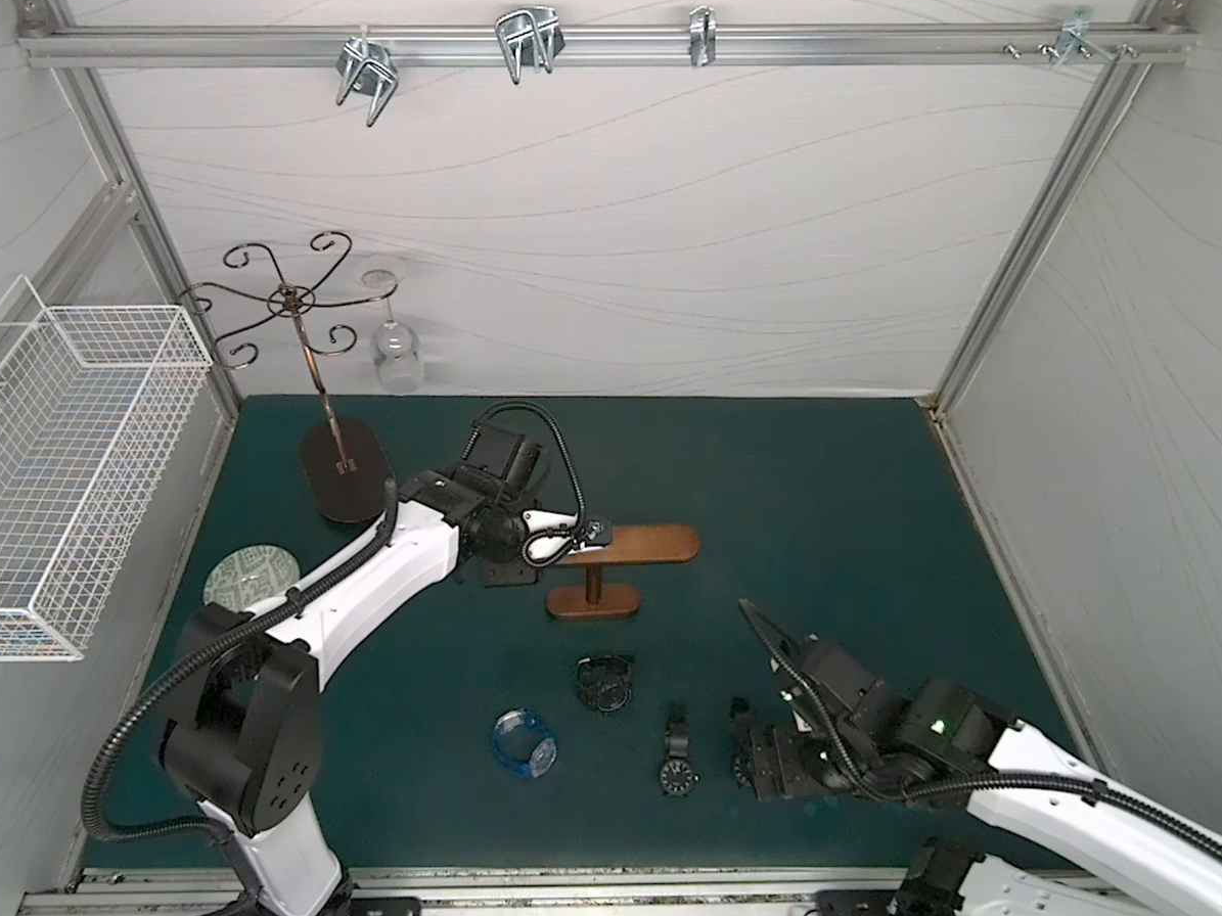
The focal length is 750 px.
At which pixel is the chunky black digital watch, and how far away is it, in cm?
(604, 681), 87.7 cm
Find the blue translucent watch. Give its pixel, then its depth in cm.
(519, 738), 88.0 cm
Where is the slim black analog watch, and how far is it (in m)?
(677, 777), 0.842 m
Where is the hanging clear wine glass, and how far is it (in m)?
(396, 348), 0.996 m
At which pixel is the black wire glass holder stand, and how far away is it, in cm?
(347, 463), 113.4 cm
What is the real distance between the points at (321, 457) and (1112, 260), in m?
1.08
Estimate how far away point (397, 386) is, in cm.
102.5
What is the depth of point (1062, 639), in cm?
100.8
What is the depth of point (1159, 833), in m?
0.47
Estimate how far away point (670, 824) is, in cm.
83.3
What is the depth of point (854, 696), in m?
0.60
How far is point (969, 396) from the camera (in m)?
1.23
